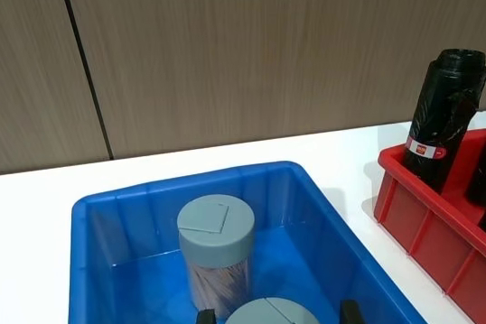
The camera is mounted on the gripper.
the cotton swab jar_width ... 0.04 meters
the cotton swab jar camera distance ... 0.21 meters
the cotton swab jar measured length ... 0.08 meters
